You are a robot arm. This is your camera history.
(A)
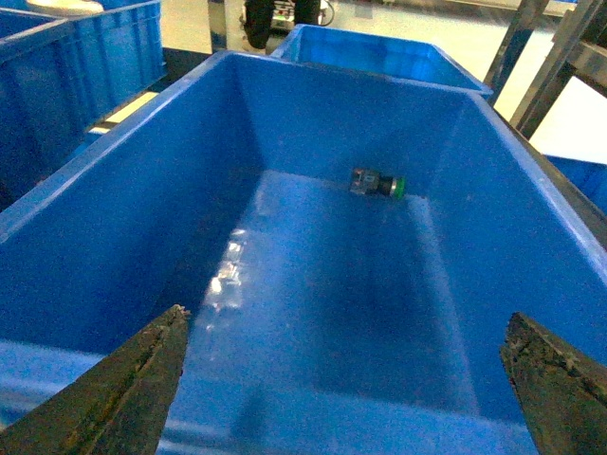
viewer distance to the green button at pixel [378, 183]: 57 centimeters
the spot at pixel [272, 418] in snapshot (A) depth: 13 centimeters
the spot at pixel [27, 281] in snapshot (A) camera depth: 20 centimeters
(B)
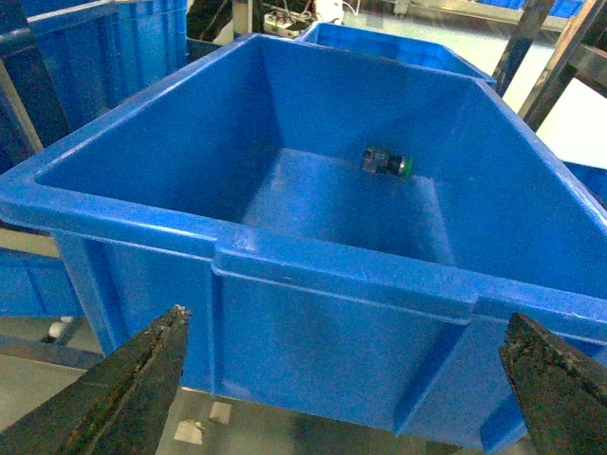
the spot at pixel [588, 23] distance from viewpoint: 79 centimeters
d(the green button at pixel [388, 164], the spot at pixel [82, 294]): 49 centimeters
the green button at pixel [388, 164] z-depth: 61 centimeters
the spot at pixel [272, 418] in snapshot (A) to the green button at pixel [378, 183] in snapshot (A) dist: 47 centimeters
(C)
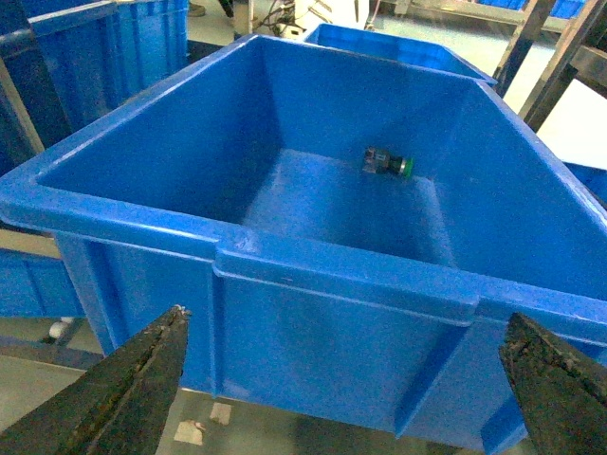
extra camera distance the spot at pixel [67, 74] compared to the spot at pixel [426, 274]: 33 centimeters
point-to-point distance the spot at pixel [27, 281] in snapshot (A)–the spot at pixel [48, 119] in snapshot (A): 42 centimeters
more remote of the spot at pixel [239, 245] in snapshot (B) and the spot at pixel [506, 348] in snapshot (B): the spot at pixel [239, 245] in snapshot (B)
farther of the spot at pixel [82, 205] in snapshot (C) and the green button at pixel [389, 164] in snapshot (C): the green button at pixel [389, 164] in snapshot (C)
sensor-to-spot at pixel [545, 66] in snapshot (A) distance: 84 centimeters
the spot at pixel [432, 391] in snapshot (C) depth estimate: 23 centimeters
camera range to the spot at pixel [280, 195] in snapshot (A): 56 centimeters
